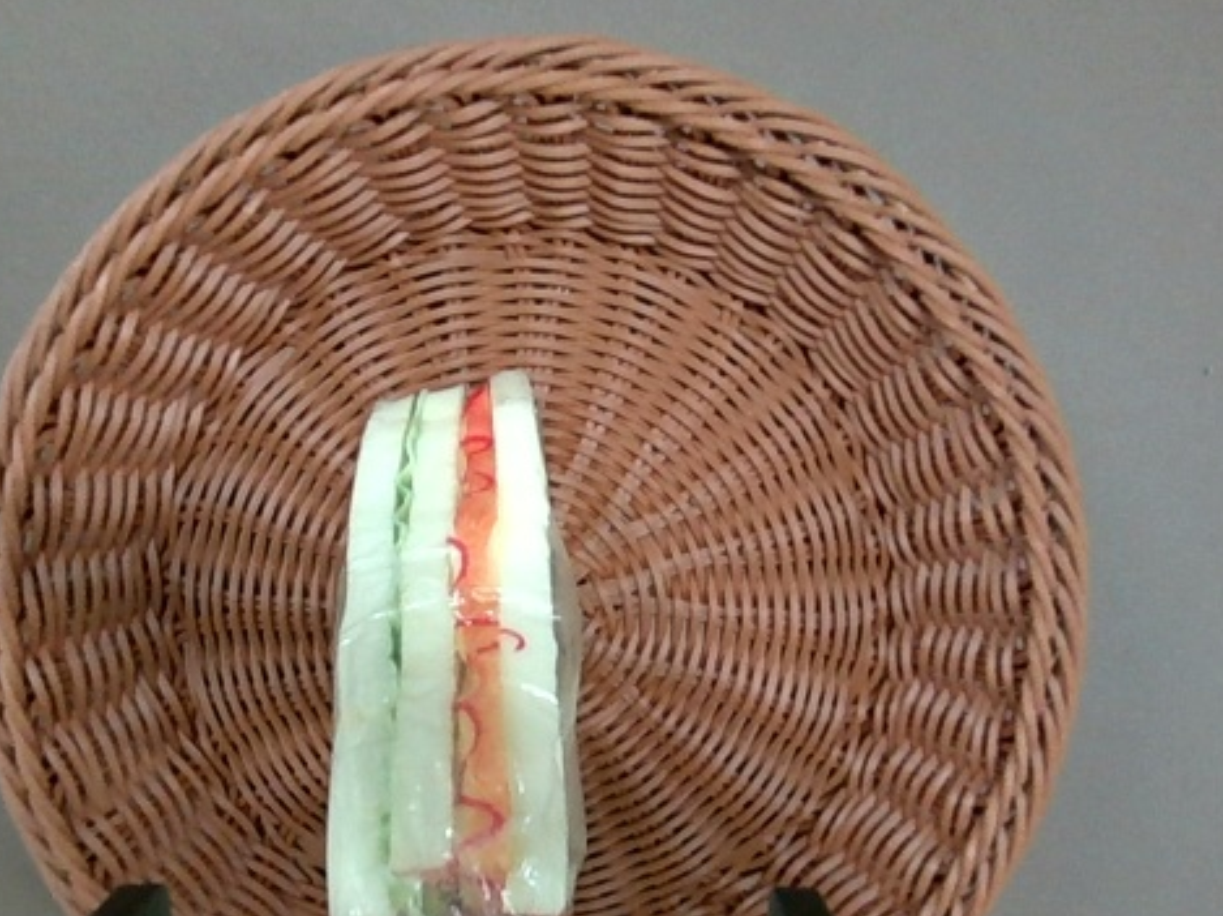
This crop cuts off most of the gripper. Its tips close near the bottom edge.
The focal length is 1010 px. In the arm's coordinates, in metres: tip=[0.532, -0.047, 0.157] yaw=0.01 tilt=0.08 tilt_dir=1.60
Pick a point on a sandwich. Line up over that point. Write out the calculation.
Sandwich: at (455, 685)
Where the gripper would land: (490, 828)
Error right in the image ≈ -0.009 m
Error up in the image ≈ 0.026 m
Image right, in the arm's axes = (cos(yaw), sin(yaw)) = (cos(0.01), sin(0.01)) = (1.000, 0.010)
Image up, in the arm's axes = (-sin(yaw), cos(yaw)) = (-0.010, 1.000)
Move = error right · image right + error up · image up = -0.009 · (1.000, 0.010) + 0.026 · (-0.010, 1.000) = (-0.009, 0.026) m
New position = tip + move = (0.532, -0.047) + (-0.009, 0.026) = (0.523, -0.021) m
Length of the move = √((-0.009)² + 0.026²) = 0.028 m
Lined up to begin with (within 0.02 m)? 0.028 ≥ 0.02, so no
